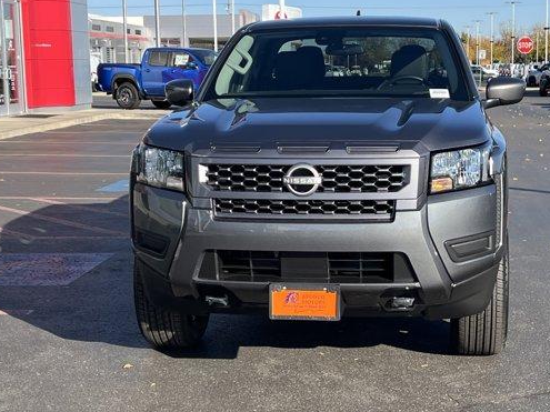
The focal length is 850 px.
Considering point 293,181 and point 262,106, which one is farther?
point 262,106

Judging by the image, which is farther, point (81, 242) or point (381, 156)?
point (81, 242)

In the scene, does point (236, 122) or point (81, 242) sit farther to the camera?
point (81, 242)

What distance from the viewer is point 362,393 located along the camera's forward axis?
4.11 m

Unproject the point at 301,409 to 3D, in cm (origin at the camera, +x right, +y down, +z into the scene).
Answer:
(12, 94, 395)

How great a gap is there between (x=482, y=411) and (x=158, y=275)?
163 centimetres

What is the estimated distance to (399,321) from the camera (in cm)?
526

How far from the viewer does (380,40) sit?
548 centimetres

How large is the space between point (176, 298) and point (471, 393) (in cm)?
149

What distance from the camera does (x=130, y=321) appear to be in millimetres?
5308

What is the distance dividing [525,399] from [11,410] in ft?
7.90

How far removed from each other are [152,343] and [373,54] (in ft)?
7.44

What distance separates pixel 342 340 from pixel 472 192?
148 centimetres

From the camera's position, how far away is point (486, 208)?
12.5 ft

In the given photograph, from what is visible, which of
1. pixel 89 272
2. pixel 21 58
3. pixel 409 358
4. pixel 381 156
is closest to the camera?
pixel 381 156

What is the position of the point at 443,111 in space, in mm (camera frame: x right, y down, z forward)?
(861, -481, 4296)

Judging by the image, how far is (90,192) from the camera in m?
10.6

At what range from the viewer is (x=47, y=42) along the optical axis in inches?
952

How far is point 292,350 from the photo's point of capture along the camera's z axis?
188 inches

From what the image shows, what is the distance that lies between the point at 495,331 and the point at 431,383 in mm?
464

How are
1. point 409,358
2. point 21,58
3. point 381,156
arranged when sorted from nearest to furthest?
point 381,156 < point 409,358 < point 21,58

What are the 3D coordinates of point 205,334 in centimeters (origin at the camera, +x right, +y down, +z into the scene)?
(-41, 76, 504)

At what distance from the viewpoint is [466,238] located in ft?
12.4
